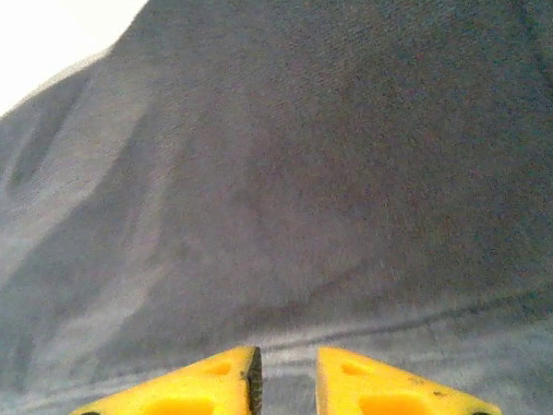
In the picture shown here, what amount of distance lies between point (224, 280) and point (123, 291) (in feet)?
0.166

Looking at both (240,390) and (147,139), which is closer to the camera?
(240,390)

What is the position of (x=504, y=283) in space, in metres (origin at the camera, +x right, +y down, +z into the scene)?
(0.064, 0.021, 0.118)

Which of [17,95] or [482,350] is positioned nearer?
[482,350]

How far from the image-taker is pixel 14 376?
9.12 inches

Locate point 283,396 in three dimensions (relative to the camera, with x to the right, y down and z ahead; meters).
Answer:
(0.003, 0.072, 0.163)

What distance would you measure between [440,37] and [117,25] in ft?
0.340

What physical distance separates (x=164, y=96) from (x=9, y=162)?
8.8 cm

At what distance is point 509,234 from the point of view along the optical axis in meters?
0.114

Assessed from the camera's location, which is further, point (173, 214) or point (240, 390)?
point (173, 214)

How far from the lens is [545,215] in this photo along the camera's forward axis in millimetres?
109

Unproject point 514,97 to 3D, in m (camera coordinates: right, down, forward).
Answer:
(0.059, -0.027, 0.105)

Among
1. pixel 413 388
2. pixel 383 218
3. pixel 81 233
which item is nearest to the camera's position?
pixel 413 388

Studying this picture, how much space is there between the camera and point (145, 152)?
155 mm

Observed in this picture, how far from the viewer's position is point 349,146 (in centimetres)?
12.5

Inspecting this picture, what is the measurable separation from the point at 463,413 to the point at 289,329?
0.093 metres

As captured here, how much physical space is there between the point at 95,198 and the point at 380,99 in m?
0.117

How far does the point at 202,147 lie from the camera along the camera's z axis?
14.5 centimetres

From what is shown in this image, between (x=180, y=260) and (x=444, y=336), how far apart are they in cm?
9.6

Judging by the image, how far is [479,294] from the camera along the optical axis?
0.122 meters

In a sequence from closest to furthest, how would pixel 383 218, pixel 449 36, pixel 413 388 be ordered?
pixel 413 388 → pixel 449 36 → pixel 383 218

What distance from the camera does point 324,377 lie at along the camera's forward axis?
7.6 cm

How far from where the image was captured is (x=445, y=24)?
0.107 meters
